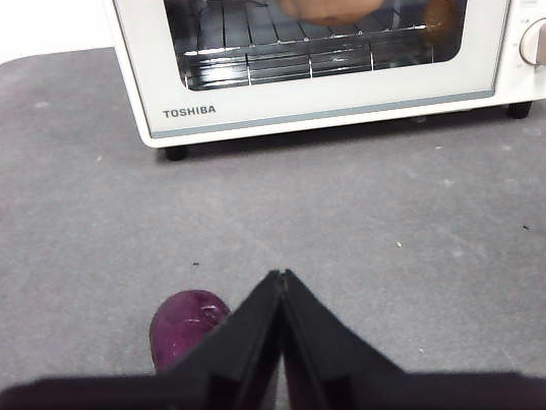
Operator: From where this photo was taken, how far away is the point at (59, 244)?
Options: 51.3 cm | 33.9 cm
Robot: 33.9 cm
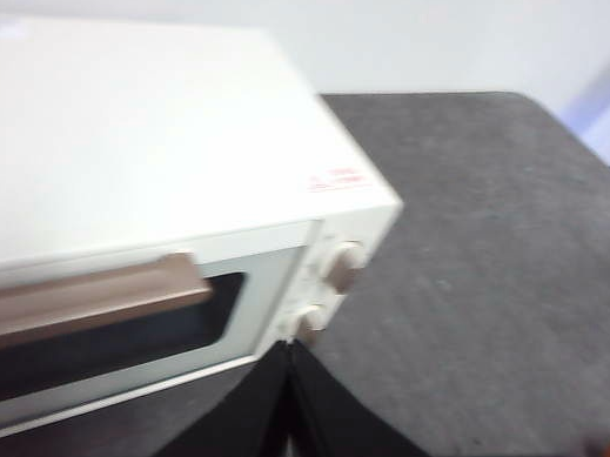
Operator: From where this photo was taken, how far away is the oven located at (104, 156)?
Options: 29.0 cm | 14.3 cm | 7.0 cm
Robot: 29.0 cm
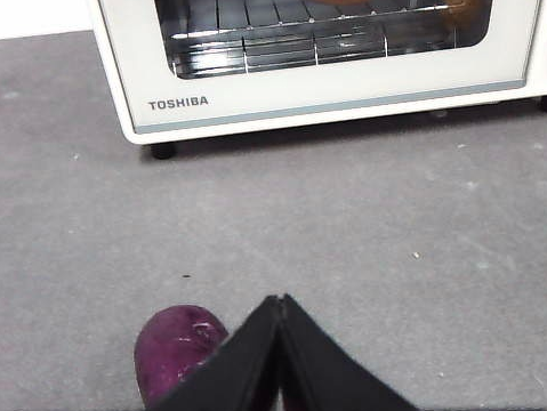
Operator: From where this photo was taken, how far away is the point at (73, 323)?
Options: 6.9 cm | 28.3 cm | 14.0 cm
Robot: 28.3 cm
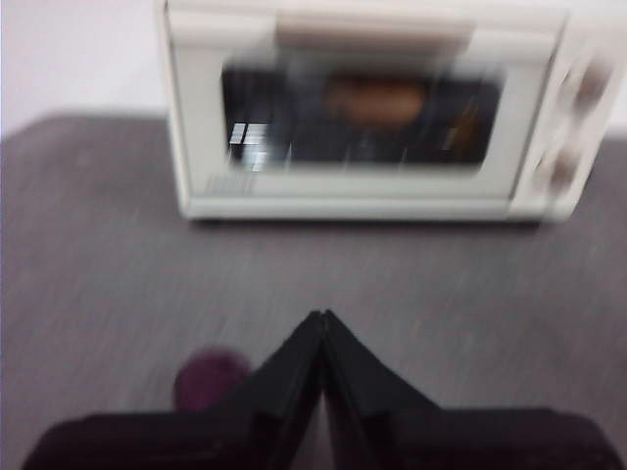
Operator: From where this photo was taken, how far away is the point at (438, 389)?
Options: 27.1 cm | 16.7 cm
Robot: 27.1 cm
